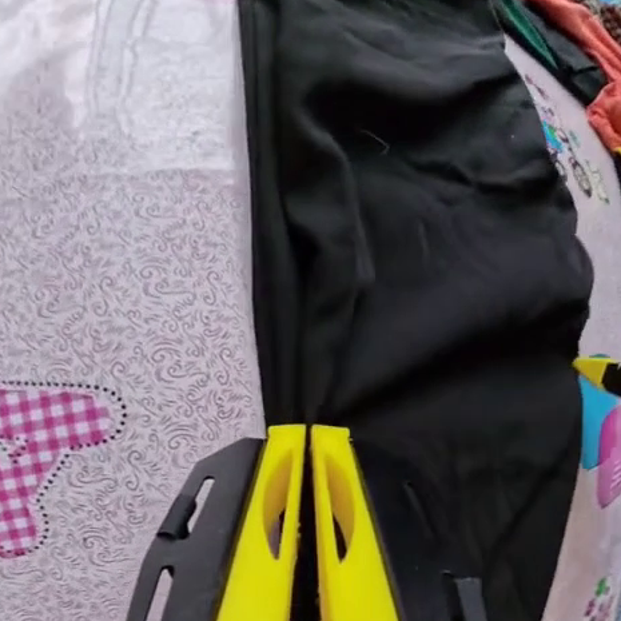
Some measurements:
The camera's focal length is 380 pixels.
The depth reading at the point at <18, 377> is 6 in.
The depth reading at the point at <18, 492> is 5 in.
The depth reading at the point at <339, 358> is 9 in.
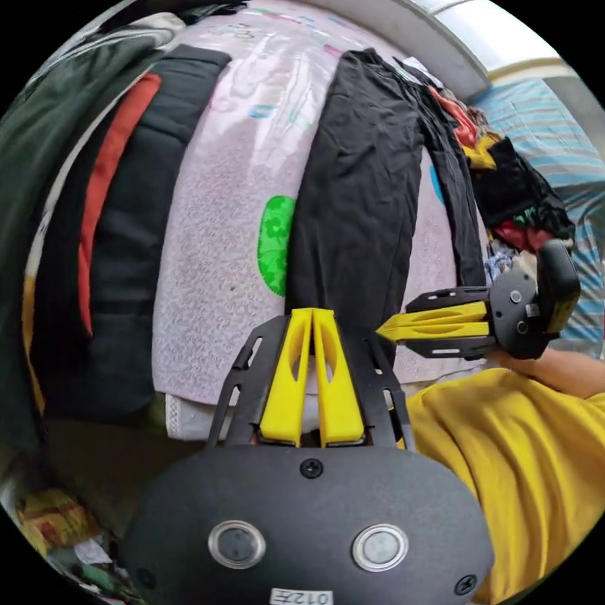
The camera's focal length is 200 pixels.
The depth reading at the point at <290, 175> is 10 in.
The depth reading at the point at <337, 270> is 10 in.
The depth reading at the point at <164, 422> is 7 in.
